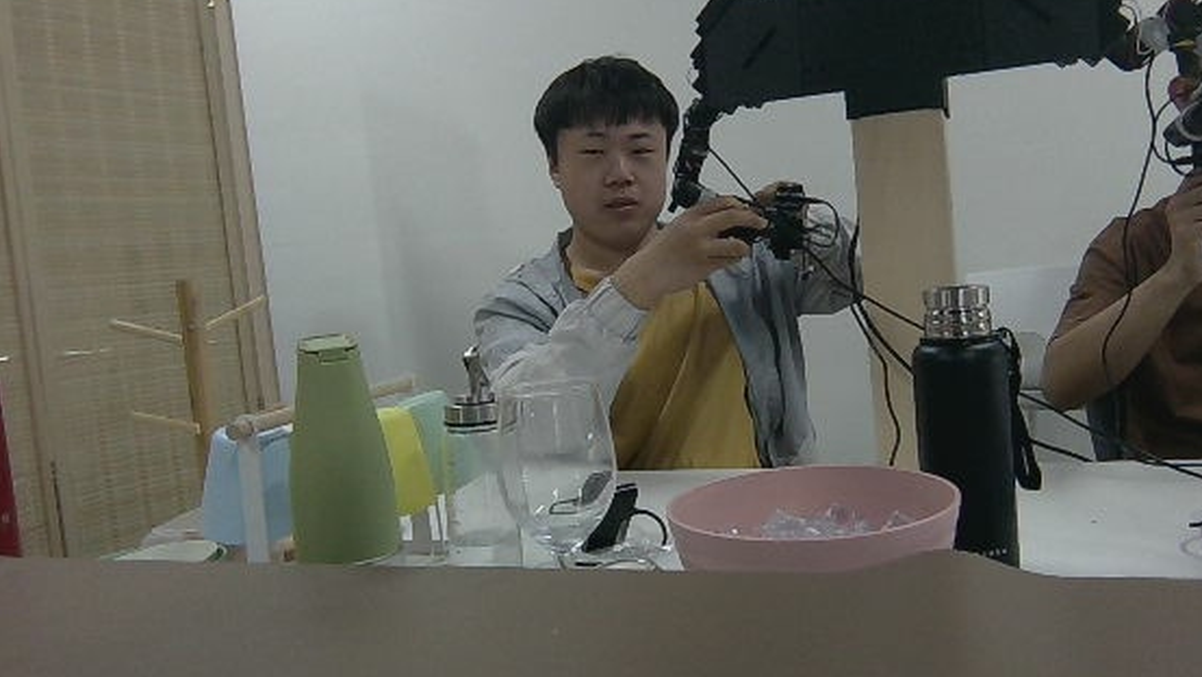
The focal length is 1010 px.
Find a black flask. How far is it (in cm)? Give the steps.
Position in the image: (962, 363)
Endpoints: (917, 428), (1010, 424)
Size in pixels = √((1010 − 917)² + (428 − 424)²) = 93 px
True size ≈ 6.7 cm
Depth = focal length × true size / size in pixels = 1010 × 6.7 / 93 = 72.8 cm
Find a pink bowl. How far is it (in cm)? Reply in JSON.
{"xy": [730, 543], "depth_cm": 60.7}
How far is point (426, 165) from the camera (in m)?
2.682
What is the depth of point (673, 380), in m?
1.379
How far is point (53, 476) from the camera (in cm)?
158.6
